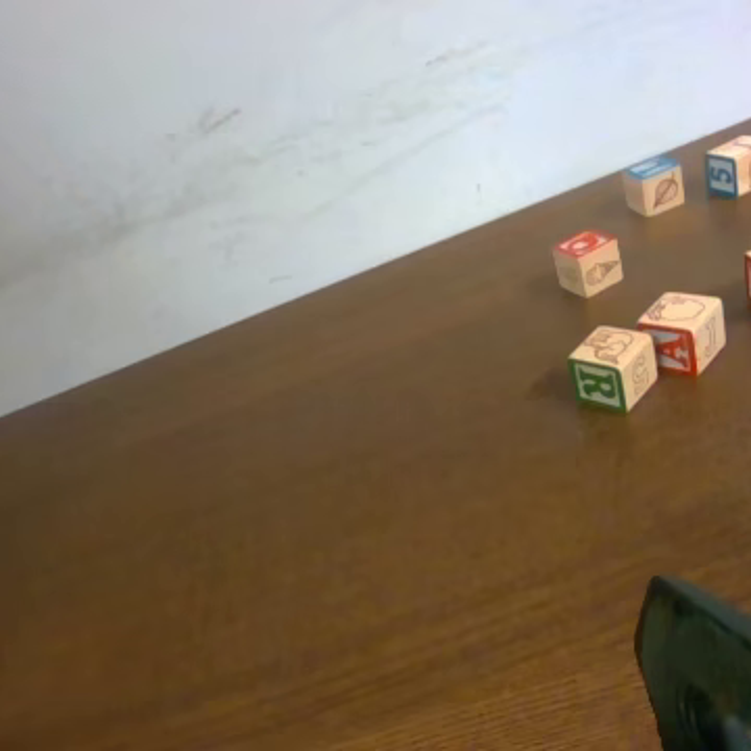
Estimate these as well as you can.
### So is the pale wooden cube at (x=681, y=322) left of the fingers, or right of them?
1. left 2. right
2.

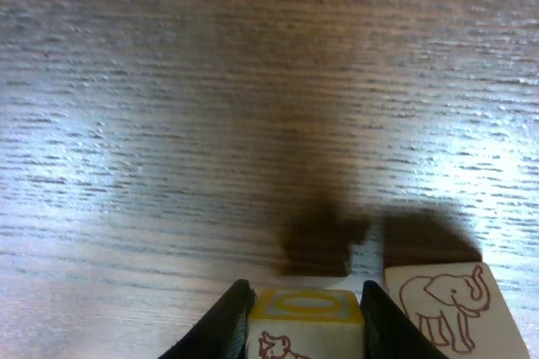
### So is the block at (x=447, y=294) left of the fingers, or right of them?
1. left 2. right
2.

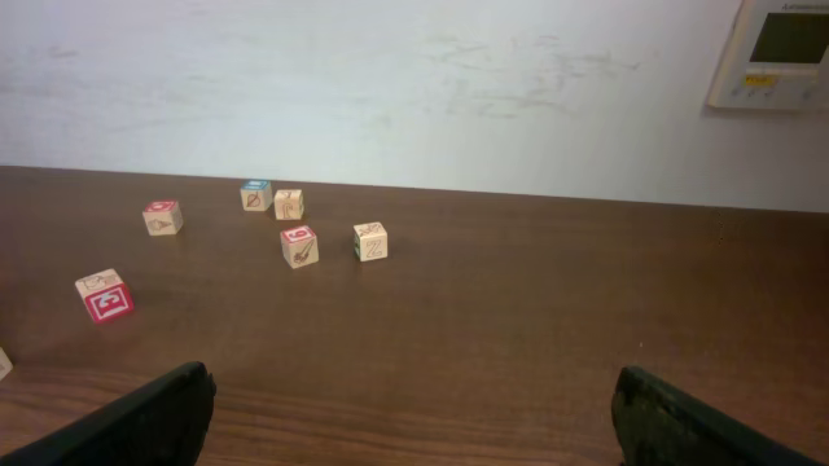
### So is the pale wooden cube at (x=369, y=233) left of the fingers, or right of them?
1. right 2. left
2.

